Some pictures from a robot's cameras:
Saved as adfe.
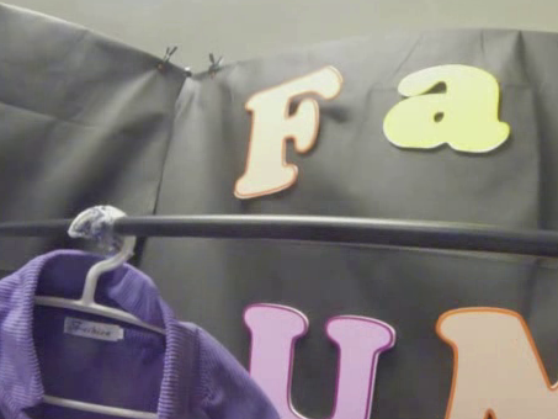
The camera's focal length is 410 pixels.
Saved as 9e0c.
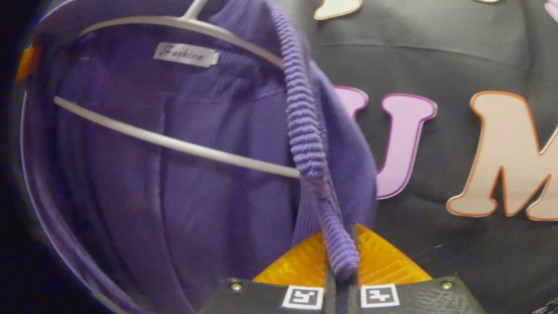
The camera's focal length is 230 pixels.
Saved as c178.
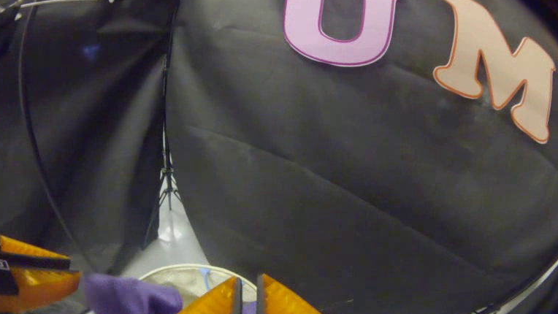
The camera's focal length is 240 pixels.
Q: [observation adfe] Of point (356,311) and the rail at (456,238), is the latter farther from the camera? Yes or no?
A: No.
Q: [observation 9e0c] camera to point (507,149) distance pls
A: 0.248 m.
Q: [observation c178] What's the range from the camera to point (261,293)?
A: 0.103 m.
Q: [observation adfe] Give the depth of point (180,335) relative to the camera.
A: 0.287 m.
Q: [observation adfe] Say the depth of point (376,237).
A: 0.232 m.
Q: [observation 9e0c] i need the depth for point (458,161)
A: 0.332 m.
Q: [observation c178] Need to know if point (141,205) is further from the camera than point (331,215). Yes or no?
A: Yes.
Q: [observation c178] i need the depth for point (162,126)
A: 0.755 m.
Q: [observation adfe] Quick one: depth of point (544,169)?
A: 0.542 m.
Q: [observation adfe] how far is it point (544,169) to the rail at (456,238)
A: 0.477 m.
